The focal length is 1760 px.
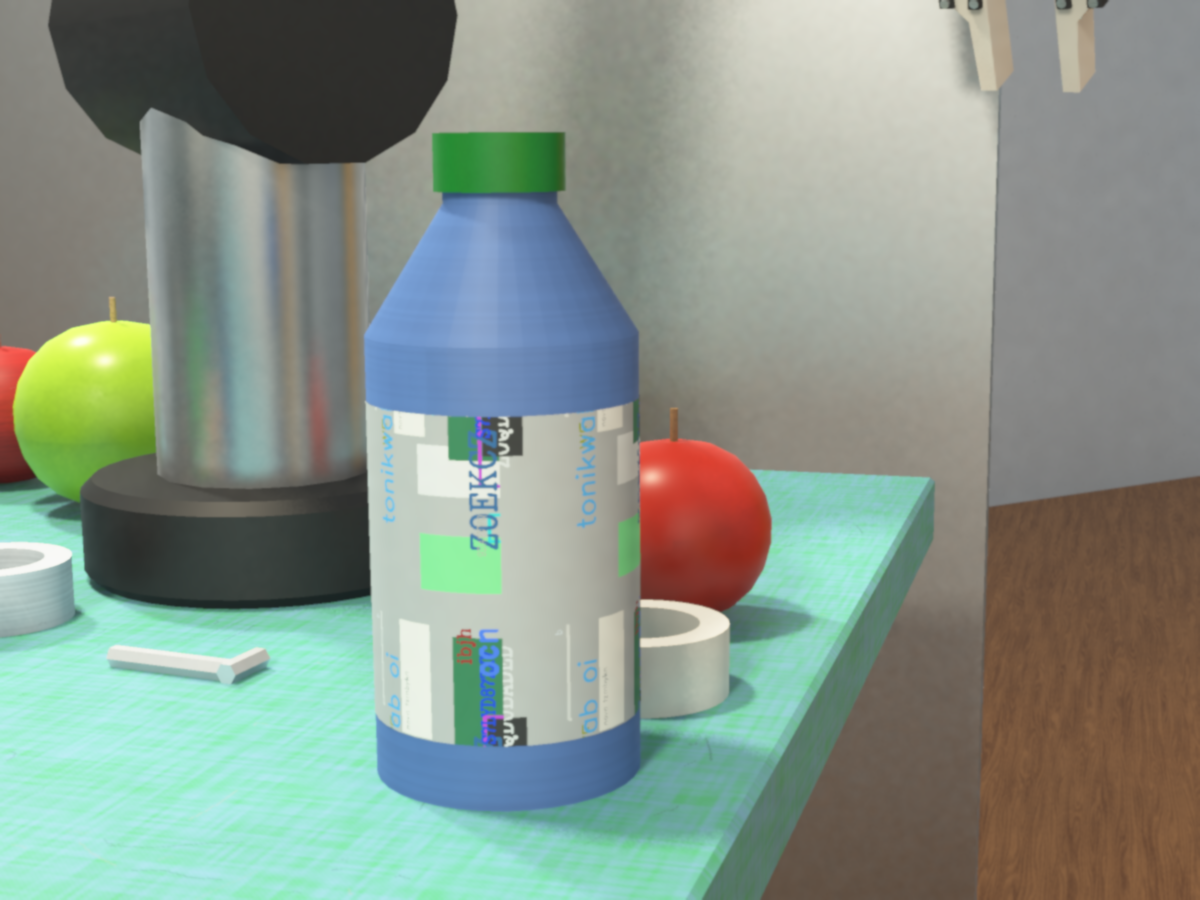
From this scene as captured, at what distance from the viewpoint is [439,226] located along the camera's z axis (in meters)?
0.390

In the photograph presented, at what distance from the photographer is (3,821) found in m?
0.386

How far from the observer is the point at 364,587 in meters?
0.572

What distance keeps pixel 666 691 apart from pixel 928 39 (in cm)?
58.1

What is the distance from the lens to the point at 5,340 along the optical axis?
112.6 centimetres

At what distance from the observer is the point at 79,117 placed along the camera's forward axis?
1.085 m

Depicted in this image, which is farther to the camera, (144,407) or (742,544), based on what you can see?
(144,407)

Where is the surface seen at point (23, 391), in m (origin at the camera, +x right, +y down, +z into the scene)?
(-0.230, -0.023, 0.701)

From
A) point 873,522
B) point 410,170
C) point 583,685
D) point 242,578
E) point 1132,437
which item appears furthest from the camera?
point 1132,437

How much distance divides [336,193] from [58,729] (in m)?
0.210

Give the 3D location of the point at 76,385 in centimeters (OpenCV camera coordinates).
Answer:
(-20.5, -2.5, 68.7)

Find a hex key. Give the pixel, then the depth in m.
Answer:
[189, 663], 0.489 m

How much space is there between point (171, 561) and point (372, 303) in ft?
1.658

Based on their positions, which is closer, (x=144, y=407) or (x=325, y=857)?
(x=325, y=857)

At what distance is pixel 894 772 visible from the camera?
100.7 cm

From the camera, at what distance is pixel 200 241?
0.568 metres

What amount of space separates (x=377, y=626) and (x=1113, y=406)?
4350mm

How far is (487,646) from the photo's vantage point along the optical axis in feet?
1.257
